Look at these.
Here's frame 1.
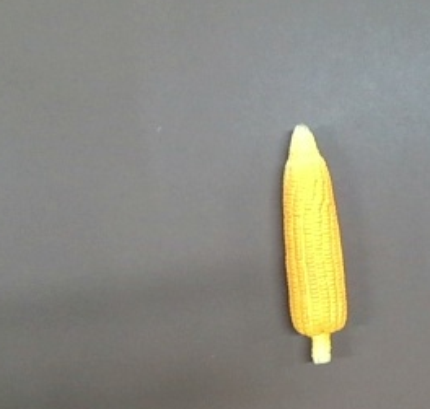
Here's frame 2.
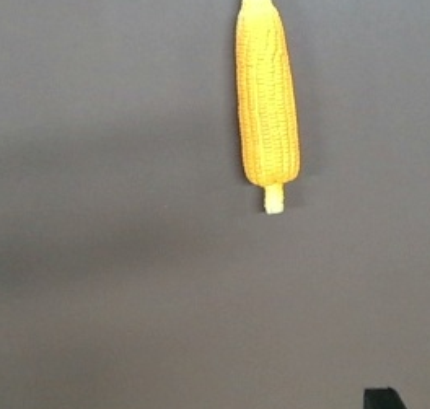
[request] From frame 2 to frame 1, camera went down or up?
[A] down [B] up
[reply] [B]
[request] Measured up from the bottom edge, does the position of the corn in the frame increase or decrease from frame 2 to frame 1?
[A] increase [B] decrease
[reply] [B]
